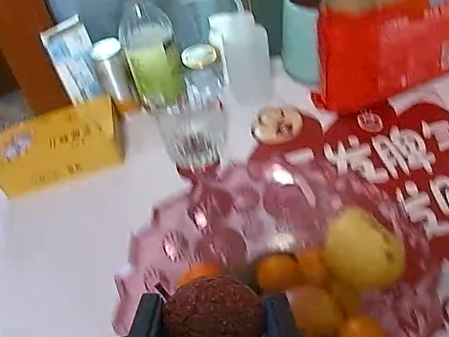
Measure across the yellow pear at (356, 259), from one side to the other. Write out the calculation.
True span ≈ 5.7 cm
Edge pixels: (340, 281), (383, 225)
Apparent span = √((383 - 340)² + (281 - 225)²) = 71 px
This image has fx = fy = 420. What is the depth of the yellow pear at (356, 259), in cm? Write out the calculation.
Depth = focal length × true span / apparent span = 420 × 5.7 / 71 = 33.7 cm
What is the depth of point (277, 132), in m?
0.545
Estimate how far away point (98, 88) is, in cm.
61.3
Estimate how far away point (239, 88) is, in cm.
57.9
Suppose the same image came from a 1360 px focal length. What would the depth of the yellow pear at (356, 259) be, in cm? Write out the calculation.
Depth = focal length × true span / apparent span = 1360 × 5.7 / 71 = 109.2 cm
